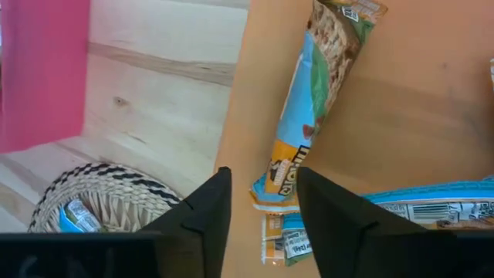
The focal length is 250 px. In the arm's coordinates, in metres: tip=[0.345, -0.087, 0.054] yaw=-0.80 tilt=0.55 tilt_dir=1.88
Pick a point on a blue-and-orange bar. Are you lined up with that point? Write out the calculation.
Blue-and-orange bar: pixel (309, 116)
Going straight down, the gripper lands at: (290, 166)
Offset right in the picture ≈ 0.010 m
Offset up in the picture ≈ 0.027 m
Picture right, in the arm's axes = (cos(yaw), sin(yaw)) = (cos(-0.80), sin(-0.80)) = (0.697, -0.717)
Picture up, in the arm's axes = (-sin(yaw), cos(yaw)) = (0.717, 0.697)
Move = offset right × picture right + offset up × picture up = 0.010 × (0.697, -0.717) + 0.027 × (0.717, 0.697) = (0.026, 0.012) m
New position = tip + move = (0.345, -0.087) + (0.026, 0.012) = (0.371, -0.075) m
Length of the move = √(0.026² + 0.012²) = 0.029 m
Lined up (within 0.02 m)? 0.029 ≥ 0.02, so no
